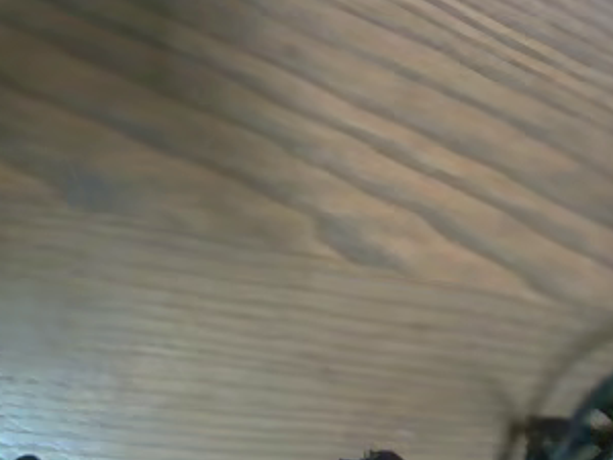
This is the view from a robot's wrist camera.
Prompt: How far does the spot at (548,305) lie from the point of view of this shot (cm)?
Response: 26.4cm

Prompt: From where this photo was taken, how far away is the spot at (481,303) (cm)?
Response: 24.6cm

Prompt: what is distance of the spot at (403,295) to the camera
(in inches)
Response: 8.9in

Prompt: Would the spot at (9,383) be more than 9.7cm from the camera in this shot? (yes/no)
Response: Yes

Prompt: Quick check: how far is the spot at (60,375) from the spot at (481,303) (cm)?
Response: 14.8cm

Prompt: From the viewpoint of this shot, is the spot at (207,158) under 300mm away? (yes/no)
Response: Yes

